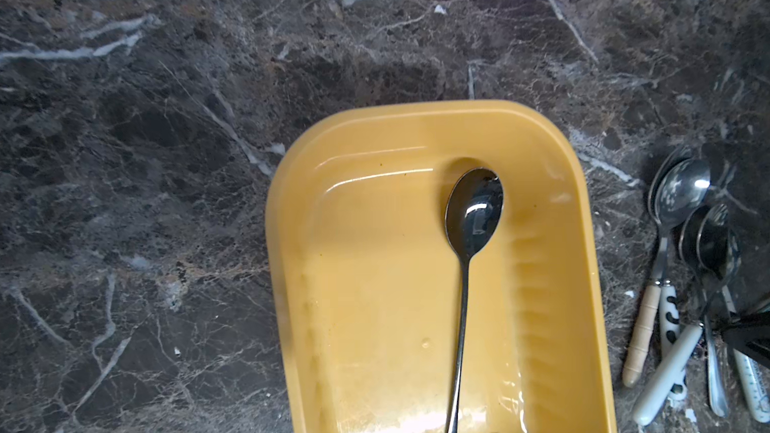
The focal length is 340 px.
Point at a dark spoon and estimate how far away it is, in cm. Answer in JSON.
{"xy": [462, 324], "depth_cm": 22.9}
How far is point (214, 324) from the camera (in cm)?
20.2
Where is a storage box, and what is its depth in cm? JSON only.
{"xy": [379, 292], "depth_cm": 22.0}
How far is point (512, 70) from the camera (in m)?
0.246
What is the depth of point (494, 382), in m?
0.239
